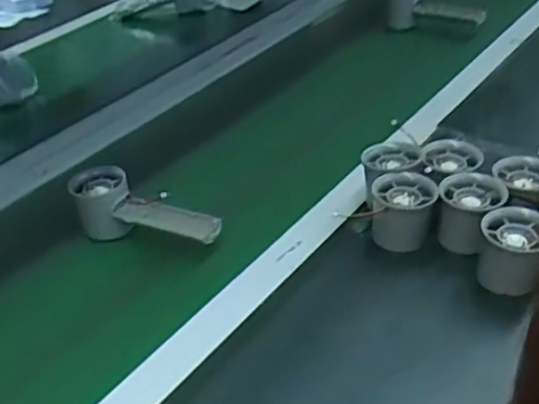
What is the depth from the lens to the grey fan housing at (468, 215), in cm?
55.6
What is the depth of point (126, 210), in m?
0.581
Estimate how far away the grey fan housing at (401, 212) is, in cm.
56.3
